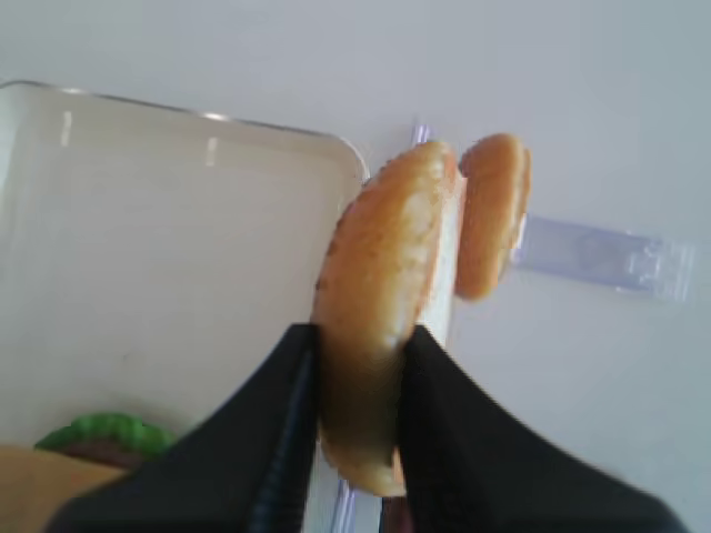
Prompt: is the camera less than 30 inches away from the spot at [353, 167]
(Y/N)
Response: Y

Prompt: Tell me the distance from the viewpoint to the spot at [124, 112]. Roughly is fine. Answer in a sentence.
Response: From where the picture was taken, the spot at [124, 112] is about 14 inches away.

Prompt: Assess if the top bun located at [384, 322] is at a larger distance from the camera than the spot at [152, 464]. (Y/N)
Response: Y

